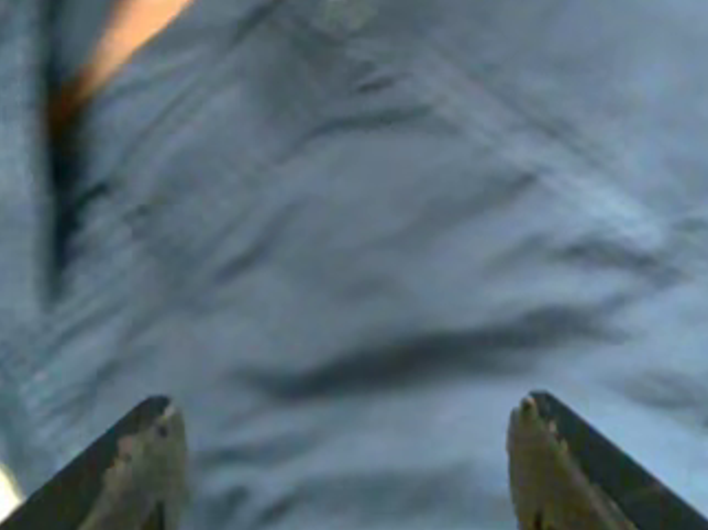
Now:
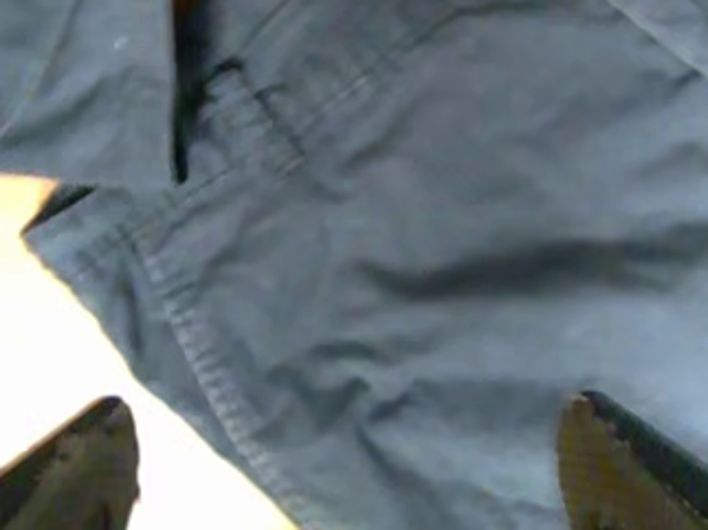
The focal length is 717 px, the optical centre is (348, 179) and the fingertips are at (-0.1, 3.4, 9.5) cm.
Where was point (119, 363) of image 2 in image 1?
[2, 485]
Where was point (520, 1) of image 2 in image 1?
[369, 119]
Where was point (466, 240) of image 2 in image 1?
[337, 340]
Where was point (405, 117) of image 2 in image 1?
[271, 229]
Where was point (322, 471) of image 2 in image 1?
out of view
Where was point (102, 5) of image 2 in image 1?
out of view
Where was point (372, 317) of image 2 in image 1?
[251, 422]
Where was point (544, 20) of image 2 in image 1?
[391, 136]
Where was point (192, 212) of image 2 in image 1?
[71, 331]
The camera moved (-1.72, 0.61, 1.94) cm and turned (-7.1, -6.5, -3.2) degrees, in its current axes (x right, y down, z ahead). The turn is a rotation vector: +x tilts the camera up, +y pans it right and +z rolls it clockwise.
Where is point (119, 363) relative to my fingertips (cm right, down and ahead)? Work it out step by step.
Same point in image 1: (2, 485)
Lens distortion: small, but the point shifts too little to triangulate reliably
Estimated depth: about 27.2 cm
Right of the camera = (x - centre x) * depth / focal length = (119 - 348) * 27.2 / 717 = -8.7 cm
Down from the camera = (y - centre y) * depth / focal length = (363 - 179) * 27.2 / 717 = 7.0 cm
Offset = (right, down, depth) - fingertips = (-8.7, 7.0, 27.2) - (-0.1, 3.4, 9.5) = (-8.6, 3.6, 17.7) cm
Would closing now pinch that exact spot? no
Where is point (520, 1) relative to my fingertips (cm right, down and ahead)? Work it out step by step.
Same point in image 1: (369, 119)
Lens distortion: small
With the camera's turn undone = (369, 119) rotated by (7.1, 6.5, 3.2) degrees = (458, 31)
Parallax in x = 458 - 520 = -62 px
Pixels from centre = 458 - 348 = 110 px
Depth = (focal length * move right - pixels from centre * move ahead) / parallax = (717 * (-1.72) - 110 * 1.94) / (-62) = (-1233.24 - 213.4) / (-62) = -1446.64 / (-62) = 23.3 cm
Right of the camera = (x - centre x) * depth / focal length = (520 - 348) * 23.3 / 717 = 5.6 cm
Down from the camera = (y - centre y) * depth / focal length = (1 - 179) * 23.3 / 717 = -5.8 cm
Offset = (right, down, depth) - fingertips = (5.6, -5.8, 23.3) - (-0.1, 3.4, 9.5) = (5.7, -9.2, 13.8) cm
Would closing now pinch that exact spot? no
